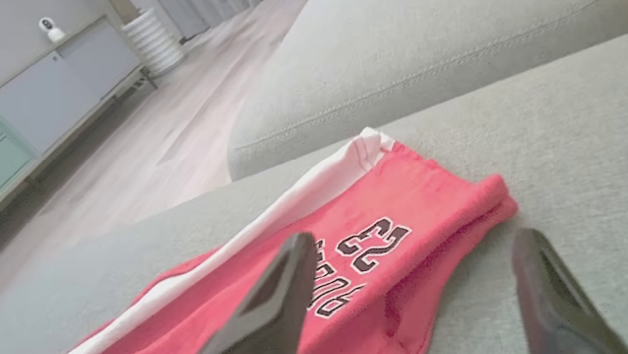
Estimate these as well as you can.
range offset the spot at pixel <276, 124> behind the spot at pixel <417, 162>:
35 cm
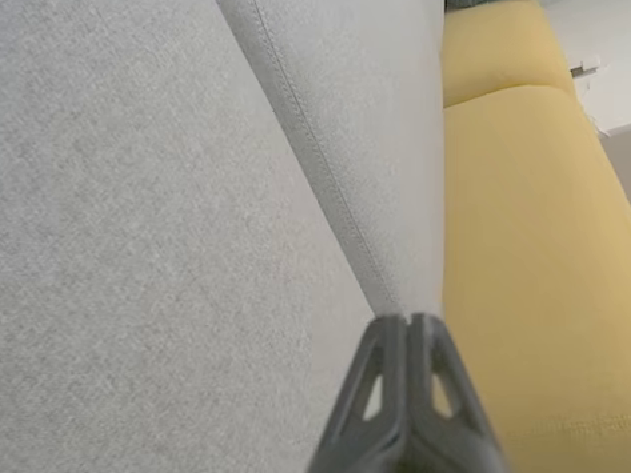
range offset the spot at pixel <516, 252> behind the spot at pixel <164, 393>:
80 cm
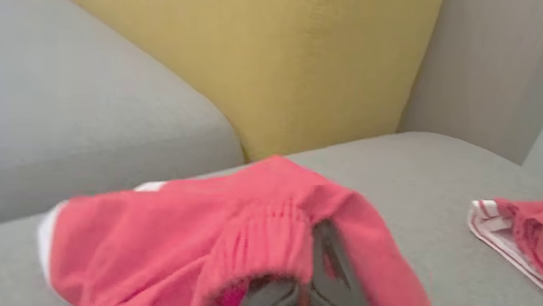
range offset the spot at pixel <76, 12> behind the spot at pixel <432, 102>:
20 cm
